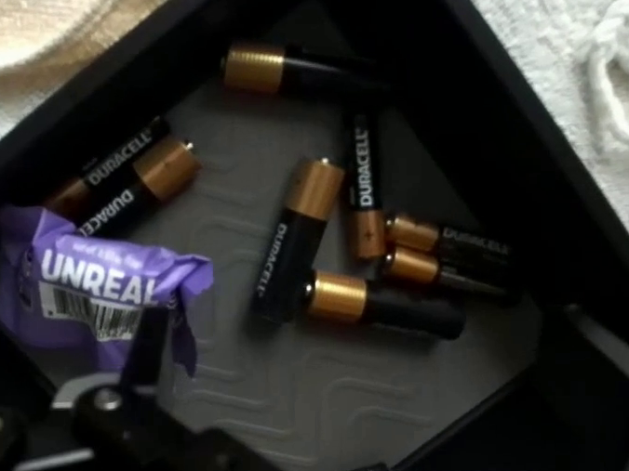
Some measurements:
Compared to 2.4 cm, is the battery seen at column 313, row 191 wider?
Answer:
No
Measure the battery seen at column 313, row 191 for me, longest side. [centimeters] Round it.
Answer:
5 cm
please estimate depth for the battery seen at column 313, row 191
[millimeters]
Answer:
195 mm
